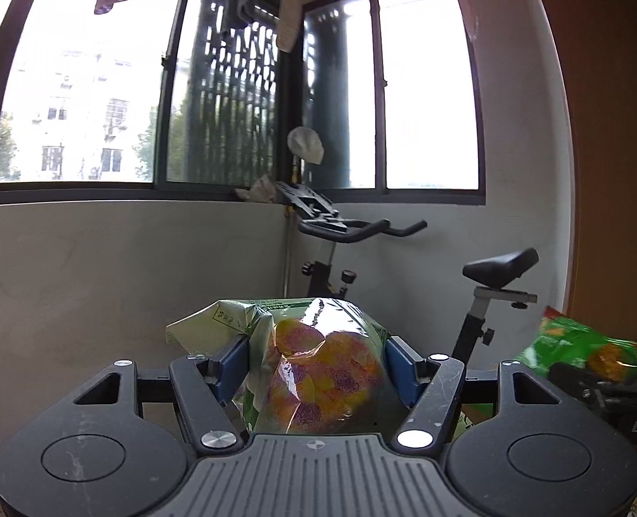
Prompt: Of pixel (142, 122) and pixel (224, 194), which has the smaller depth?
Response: pixel (142, 122)

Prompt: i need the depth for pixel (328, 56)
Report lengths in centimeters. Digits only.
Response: 161.7

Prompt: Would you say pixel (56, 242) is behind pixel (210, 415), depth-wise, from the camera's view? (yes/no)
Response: Yes.

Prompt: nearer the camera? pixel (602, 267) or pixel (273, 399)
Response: pixel (273, 399)

